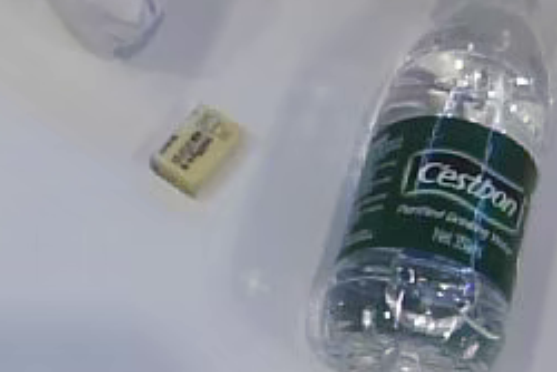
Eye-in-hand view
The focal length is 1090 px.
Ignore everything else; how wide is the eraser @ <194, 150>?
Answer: From the image, the width of the eraser @ <194, 150> is estimated at 35 mm.
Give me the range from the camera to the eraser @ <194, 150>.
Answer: From the lens, the eraser @ <194, 150> is about 418 mm away.
